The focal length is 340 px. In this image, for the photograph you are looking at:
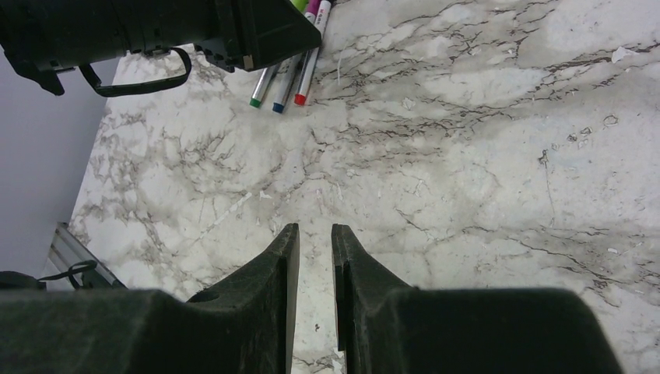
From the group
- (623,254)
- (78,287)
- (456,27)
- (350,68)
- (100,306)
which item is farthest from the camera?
(78,287)

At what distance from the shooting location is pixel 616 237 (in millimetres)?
167

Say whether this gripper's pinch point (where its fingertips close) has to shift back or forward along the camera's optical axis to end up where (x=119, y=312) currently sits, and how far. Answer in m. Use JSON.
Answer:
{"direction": "back", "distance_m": 0.116}

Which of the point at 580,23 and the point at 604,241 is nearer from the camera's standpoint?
the point at 604,241

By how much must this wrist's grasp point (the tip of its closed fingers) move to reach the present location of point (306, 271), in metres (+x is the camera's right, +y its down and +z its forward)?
(-0.015, 0.049, 0.127)

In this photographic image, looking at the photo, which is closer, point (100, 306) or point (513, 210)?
point (100, 306)

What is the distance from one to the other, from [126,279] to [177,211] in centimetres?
13.6

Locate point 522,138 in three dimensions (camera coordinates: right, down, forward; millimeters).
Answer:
(114, -31, 201)

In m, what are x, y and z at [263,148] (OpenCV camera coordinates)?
(-0.069, -0.041, 0.336)

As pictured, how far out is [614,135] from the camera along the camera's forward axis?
0.176 m

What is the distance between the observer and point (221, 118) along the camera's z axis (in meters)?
0.388

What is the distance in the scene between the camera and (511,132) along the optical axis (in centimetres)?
20.5

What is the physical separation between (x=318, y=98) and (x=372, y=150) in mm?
81

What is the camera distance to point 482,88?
221 mm

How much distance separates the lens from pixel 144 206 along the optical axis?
0.457 metres

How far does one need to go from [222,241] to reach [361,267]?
0.284m

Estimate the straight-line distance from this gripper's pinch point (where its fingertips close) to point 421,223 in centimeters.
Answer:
10.3

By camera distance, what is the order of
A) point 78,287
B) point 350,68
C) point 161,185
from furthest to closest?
1. point 78,287
2. point 161,185
3. point 350,68

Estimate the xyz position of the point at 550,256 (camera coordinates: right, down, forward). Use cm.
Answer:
(11.9, 3.7, 18.2)

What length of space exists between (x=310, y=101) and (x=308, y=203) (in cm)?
9.5

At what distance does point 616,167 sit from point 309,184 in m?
0.206

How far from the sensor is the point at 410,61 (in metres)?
0.256

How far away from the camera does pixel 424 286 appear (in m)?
0.219

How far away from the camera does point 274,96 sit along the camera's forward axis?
1.120 feet

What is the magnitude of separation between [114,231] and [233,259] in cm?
28.3

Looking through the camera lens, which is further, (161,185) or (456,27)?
(161,185)

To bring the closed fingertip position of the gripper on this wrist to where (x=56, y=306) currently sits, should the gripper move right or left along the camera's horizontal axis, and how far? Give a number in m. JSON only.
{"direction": "left", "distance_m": 0.021}
